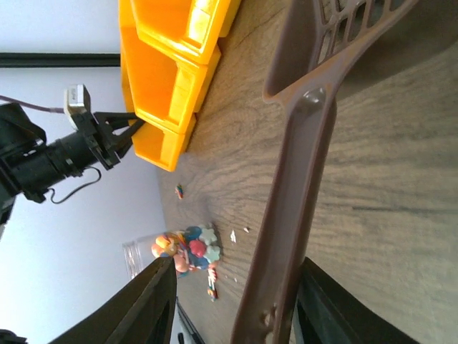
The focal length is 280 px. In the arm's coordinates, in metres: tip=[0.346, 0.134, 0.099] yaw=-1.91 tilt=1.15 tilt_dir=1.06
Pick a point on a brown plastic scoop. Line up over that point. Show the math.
Brown plastic scoop: pixel (320, 46)
Spot straight below the gripper: (404, 224)
Gap right in the image ≈ -0.052 m
Gap up in the image ≈ 0.082 m
Image right, in the arm's axes = (cos(yaw), sin(yaw)) = (cos(-1.91), sin(-1.91)) = (-0.333, -0.943)
Image up, in the arm's axes = (-sin(yaw), cos(yaw)) = (0.943, -0.333)
Move = gap right · image right + gap up · image up = -0.052 · (-0.333, -0.943) + 0.082 · (0.943, -0.333) = (0.095, 0.022) m
Target = tip + move = (0.346, 0.134) + (0.095, 0.022) = (0.441, 0.156) m
Length of the move = √(0.095² + 0.022²) = 0.098 m
Lined up already (within 0.02 m)? 0.098 ≥ 0.02, so no
